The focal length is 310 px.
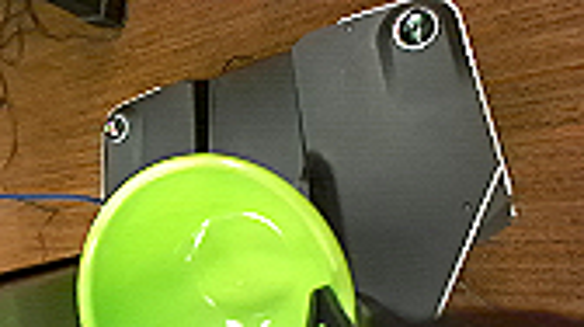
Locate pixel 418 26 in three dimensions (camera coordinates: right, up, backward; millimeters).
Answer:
(162, 174, -397)

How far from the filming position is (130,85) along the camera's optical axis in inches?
34.46

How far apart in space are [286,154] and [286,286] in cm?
33.7

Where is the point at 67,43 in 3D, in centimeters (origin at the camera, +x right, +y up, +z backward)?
(-67.0, 36.1, -94.0)

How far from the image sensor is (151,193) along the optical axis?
0.489 feet

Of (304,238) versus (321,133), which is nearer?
(304,238)

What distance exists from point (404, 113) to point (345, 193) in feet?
0.417

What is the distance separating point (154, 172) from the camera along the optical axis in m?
0.143

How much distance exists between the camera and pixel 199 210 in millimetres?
161

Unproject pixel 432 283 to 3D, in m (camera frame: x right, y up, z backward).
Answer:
(0.158, -0.134, -0.350)

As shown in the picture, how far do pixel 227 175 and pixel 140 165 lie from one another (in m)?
0.489

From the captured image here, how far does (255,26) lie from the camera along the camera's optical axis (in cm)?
69.9

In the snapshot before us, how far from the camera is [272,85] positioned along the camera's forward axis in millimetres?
533

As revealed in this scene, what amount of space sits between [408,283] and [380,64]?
0.279m

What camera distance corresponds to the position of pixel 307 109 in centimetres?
45.2

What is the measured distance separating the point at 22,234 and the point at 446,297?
129.2 cm

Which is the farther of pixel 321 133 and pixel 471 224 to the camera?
pixel 321 133

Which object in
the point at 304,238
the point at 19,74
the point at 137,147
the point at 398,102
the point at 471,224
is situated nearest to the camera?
the point at 304,238

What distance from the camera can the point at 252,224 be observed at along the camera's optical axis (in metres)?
0.161

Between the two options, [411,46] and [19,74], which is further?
[19,74]

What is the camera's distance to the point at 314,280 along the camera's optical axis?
0.494ft

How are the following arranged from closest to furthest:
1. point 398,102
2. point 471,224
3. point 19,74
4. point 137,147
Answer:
point 471,224
point 398,102
point 137,147
point 19,74

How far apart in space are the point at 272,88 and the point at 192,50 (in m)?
0.379
